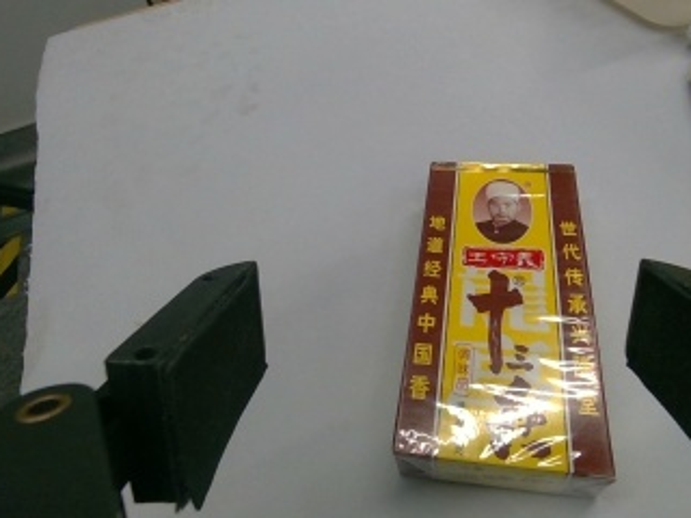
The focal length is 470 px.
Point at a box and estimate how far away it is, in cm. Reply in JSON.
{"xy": [502, 421], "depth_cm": 13.1}
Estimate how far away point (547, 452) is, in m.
0.12
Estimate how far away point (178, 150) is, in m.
0.26
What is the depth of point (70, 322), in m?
0.19
